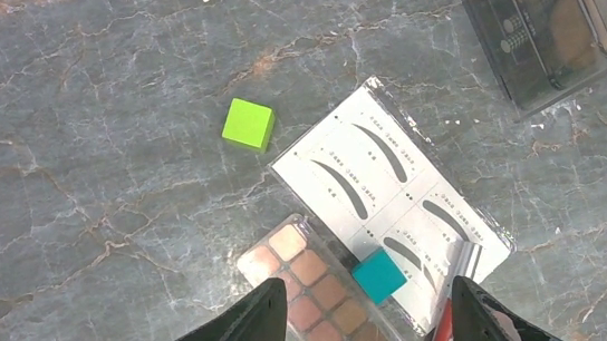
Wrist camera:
If someone said the green cube at x=249, y=124 is to the right of the teal cube at x=378, y=278 in this photo, would they be wrong?
Answer: Yes.
A speaker who always confuses left and right asks for 'the right one' of the green cube at x=249, y=124 and the teal cube at x=378, y=278 in this picture. Which do they actually want, the green cube at x=249, y=124 or the teal cube at x=378, y=278?
Answer: The green cube.
Which of the teal cube at x=378, y=278 or the green cube at x=249, y=124 sits with a smaller gap to the image's upper border?
Answer: The green cube.
